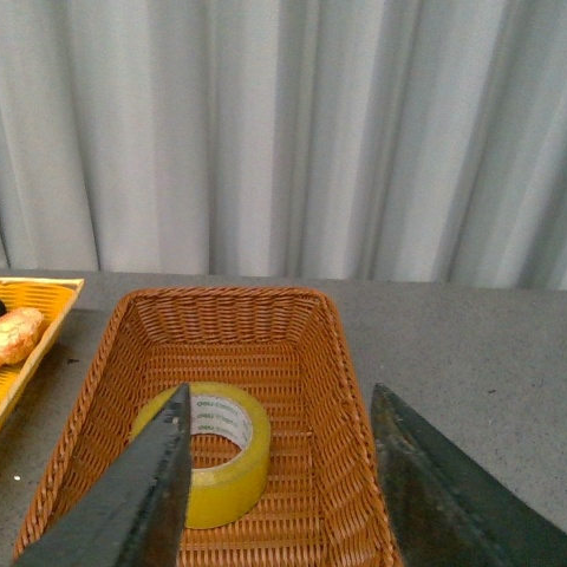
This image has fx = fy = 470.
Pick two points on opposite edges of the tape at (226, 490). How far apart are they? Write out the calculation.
True size ≈ 10.9 cm
Opposite edges: (226, 523), (231, 385)
Apparent size = √((231 - 226)² + (523 - 385)²) = 138 px
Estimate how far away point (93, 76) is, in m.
0.60
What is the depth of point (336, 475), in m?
0.37
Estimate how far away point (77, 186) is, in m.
0.66
